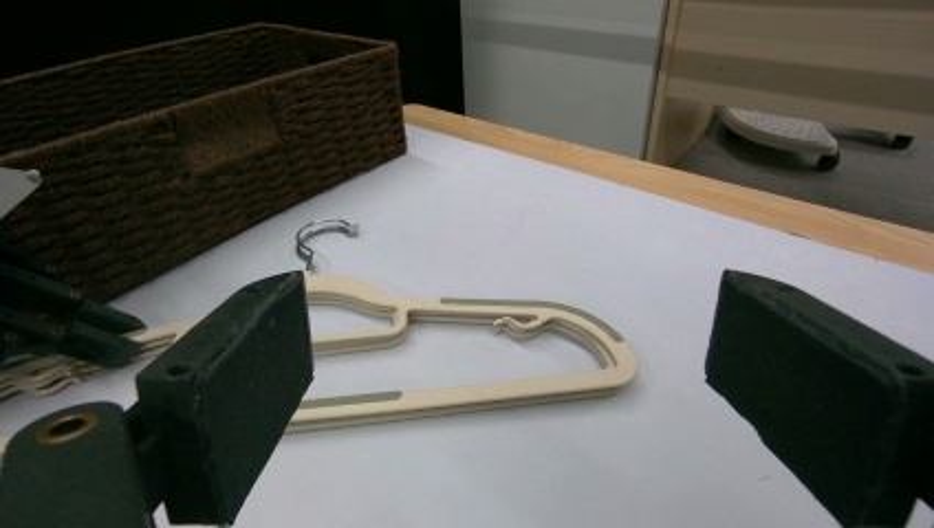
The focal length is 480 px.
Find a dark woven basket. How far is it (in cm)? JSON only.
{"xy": [186, 135], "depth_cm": 36.3}
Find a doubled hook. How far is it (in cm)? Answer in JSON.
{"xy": [329, 225], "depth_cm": 43.6}
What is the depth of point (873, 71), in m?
1.069
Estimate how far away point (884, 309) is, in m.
0.304
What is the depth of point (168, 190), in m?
0.370
